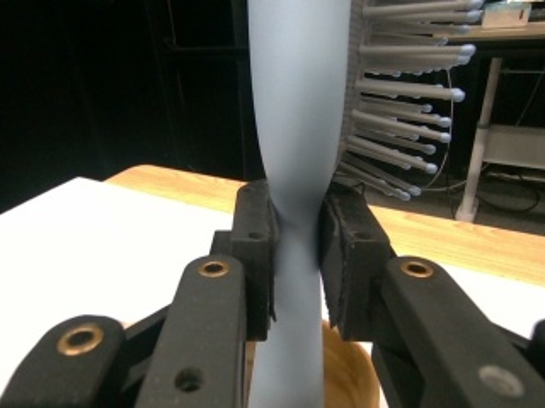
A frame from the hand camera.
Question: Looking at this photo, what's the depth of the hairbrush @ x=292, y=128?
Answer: It's about 7.7 centimeters away.

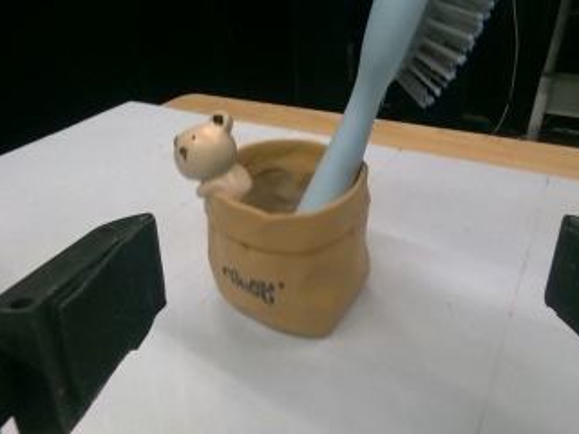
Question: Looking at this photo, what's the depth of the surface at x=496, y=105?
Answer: It's about 144.6 centimeters away.

